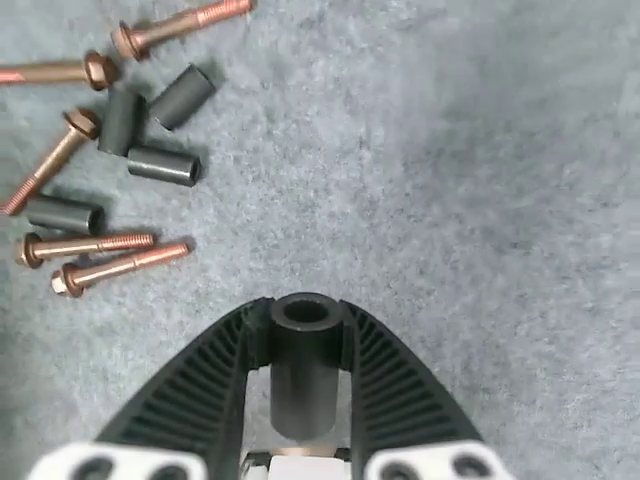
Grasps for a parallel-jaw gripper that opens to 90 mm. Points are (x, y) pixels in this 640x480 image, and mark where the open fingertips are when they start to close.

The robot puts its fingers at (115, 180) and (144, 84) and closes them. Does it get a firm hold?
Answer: Yes

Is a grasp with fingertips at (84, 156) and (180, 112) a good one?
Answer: No

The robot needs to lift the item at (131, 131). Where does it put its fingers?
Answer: [[128, 187], [136, 80]]

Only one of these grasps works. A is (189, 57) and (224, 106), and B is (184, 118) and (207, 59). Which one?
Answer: A

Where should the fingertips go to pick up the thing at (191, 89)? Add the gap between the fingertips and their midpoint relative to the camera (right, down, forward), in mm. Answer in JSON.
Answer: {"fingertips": [[166, 80], [204, 121]], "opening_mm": 30, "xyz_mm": [-71, -72, 248]}

